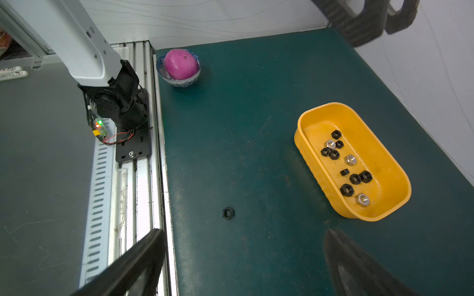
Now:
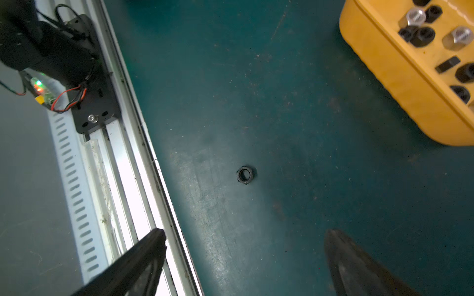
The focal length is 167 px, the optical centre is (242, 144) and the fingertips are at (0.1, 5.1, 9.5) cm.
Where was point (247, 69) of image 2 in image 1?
[240, 147]
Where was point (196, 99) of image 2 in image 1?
[204, 157]
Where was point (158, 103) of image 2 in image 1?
[179, 154]
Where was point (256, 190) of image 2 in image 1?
[232, 225]
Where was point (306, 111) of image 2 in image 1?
[270, 180]
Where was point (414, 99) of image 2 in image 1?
[326, 186]
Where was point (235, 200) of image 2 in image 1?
[217, 230]
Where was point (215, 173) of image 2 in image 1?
[208, 208]
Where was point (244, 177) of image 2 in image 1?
[226, 215]
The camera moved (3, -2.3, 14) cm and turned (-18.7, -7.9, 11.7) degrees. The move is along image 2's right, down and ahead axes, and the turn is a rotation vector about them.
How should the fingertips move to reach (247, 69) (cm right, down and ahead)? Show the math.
Same point in image 1: (240, 147)
Lens distortion: small, but non-square pixels can throw off triangulation
Depth ≈ 25.6 cm
Right of the camera ≈ 0.8 cm
Down from the camera ≈ -10.8 cm
Offset = (right, down, depth) - fingertips = (0.8, -10.8, 25.6) - (0.1, 5.1, 9.5) = (0.7, -15.9, 16.1) cm
Between the fingers? no
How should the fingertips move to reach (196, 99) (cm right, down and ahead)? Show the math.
Same point in image 1: (204, 157)
Lens distortion: small
With the camera's turn undone = (204, 157) rotated by (18.7, 7.9, -11.7) degrees = (225, 107)
Shift in x = 225 - 196 = 29 px
Pixels from centre = 225 - 242 = -17 px
Depth = (focal length × move right - pixels from centre × move ahead) / shift = (167 × 3 - (-17) × 14) / 29 = (501 - (-238)) / 29 = 739 / 29 = 25.5 cm
Right of the camera ≈ -7.0 cm
Down from the camera ≈ -6.4 cm
Offset = (right, down, depth) - fingertips = (-7.0, -6.4, 25.5) - (0.1, 5.1, 9.5) = (-7.1, -11.5, 16.0) cm
Between the fingers? no
